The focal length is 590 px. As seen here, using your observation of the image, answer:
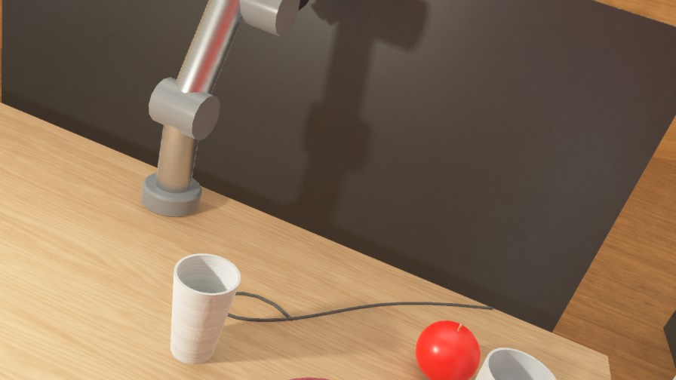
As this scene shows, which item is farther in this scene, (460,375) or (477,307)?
(477,307)

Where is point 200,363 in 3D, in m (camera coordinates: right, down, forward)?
(-0.161, 0.202, 0.688)

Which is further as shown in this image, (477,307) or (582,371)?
(477,307)

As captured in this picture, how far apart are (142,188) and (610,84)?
85.8cm

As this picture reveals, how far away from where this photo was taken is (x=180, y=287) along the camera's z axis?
0.630 metres

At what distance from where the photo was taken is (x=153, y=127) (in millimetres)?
1457

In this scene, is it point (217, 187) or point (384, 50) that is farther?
point (217, 187)

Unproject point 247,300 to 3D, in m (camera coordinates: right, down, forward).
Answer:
(-0.124, 0.151, 0.808)

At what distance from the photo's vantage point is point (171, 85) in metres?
0.870

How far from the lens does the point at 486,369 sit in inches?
26.59

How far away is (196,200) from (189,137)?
109 mm

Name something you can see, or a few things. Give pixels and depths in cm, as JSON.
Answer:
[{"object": "cup", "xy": [200, 308], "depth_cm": 63.5}]

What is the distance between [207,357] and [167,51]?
2.902ft

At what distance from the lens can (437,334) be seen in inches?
29.17

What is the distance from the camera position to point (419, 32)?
117.5 centimetres

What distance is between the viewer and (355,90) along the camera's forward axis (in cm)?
126.0

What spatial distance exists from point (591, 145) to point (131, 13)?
1.042 meters

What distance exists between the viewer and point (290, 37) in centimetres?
126.1
